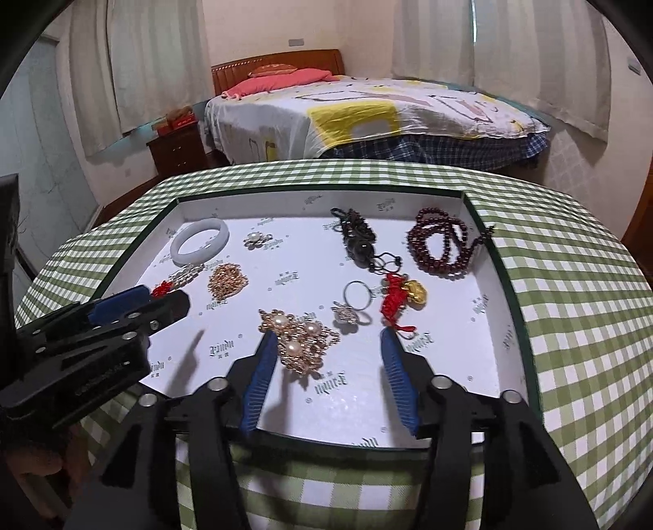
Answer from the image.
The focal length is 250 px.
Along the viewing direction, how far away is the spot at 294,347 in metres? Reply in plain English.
Close to 0.14 metres.

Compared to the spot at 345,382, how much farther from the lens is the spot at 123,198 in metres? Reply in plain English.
Approximately 1.64 metres.

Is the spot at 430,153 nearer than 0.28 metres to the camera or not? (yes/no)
No

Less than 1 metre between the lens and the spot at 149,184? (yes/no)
No

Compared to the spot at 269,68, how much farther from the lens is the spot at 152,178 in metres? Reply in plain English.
0.32 metres more distance.

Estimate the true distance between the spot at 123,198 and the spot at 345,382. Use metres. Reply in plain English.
Close to 2.75 metres.

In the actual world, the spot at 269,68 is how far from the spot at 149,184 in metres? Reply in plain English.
~1.57 metres

